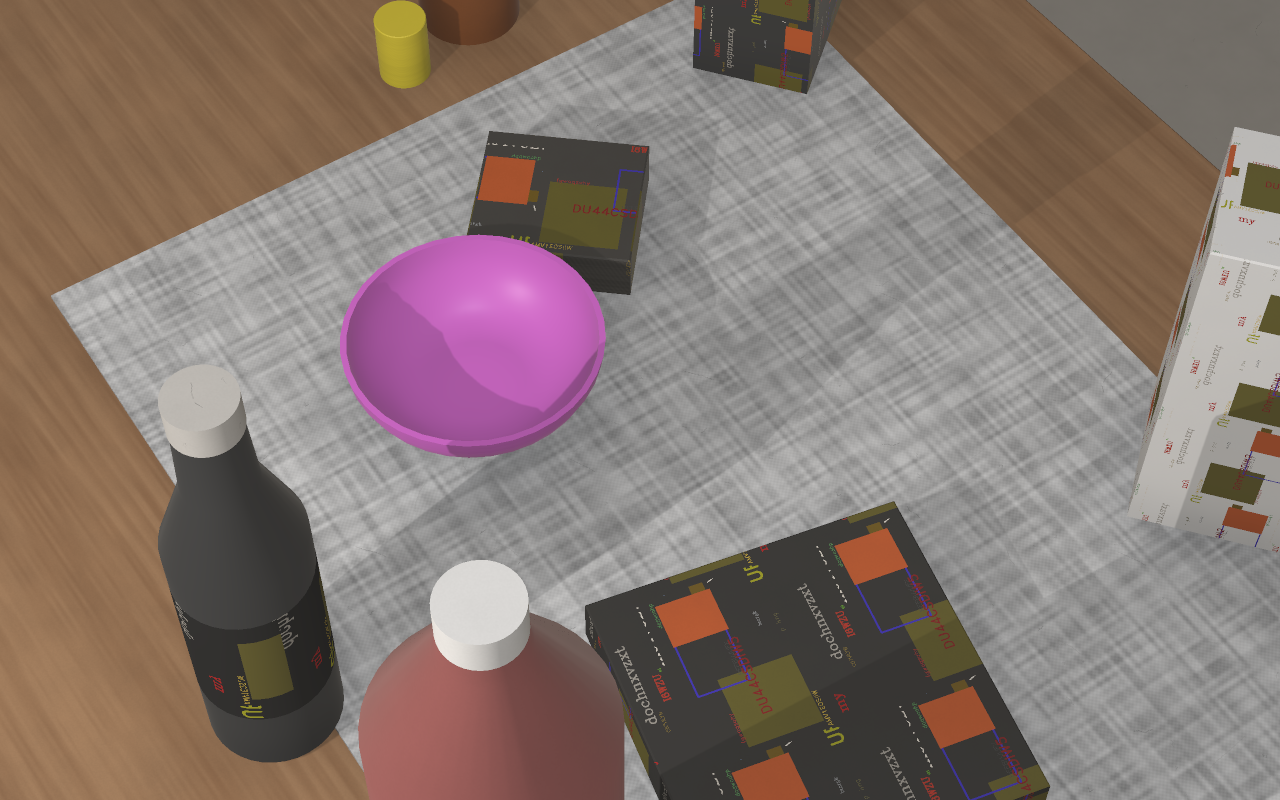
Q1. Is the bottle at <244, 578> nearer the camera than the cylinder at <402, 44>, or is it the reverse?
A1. The bottle.

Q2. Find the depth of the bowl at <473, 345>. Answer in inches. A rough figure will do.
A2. I'd estimate 46 inches.

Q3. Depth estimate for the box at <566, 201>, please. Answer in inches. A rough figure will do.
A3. Close to 46 inches.

